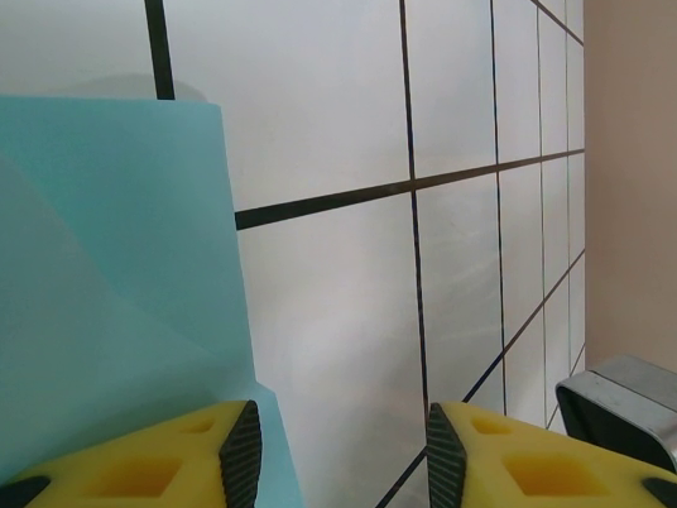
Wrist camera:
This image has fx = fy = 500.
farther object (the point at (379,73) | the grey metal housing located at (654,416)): the point at (379,73)
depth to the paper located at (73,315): 7.6 cm
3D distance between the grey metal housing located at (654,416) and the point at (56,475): 11.1 cm
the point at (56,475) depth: 6.6 cm
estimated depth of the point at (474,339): 23.5 cm
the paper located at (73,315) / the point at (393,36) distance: 13.0 cm
